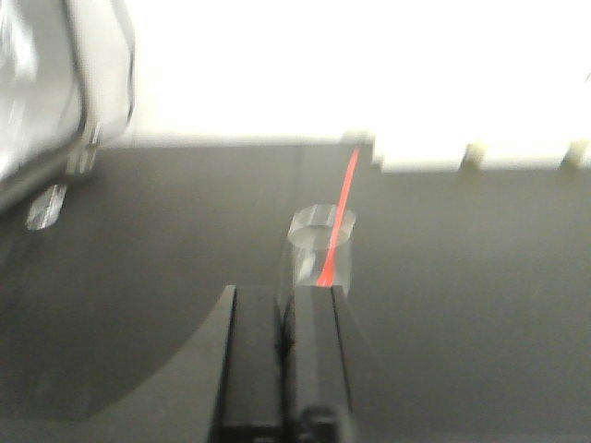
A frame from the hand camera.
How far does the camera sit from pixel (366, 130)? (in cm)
Maybe 97.6 cm.
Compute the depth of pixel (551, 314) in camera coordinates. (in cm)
The depth is 40.6 cm.
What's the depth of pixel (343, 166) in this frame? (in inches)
It's about 31.8 in away.
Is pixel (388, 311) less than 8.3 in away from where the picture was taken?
no
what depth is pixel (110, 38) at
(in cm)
93.4 cm.
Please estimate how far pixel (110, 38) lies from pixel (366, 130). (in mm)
I get 561 mm.
